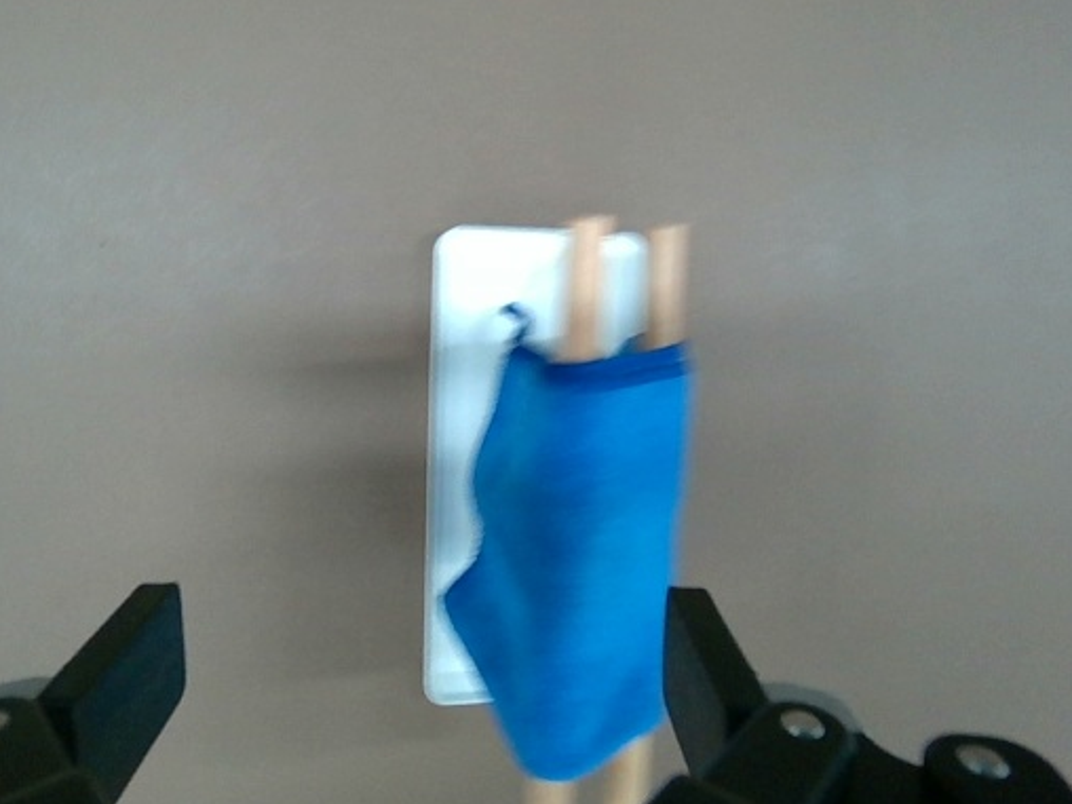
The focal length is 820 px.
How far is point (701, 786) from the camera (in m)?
0.086
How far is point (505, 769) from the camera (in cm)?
43.2
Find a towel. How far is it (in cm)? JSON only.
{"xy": [583, 541], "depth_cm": 29.7}
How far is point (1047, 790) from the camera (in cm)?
9.2
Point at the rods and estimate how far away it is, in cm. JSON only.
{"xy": [591, 264], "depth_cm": 28.8}
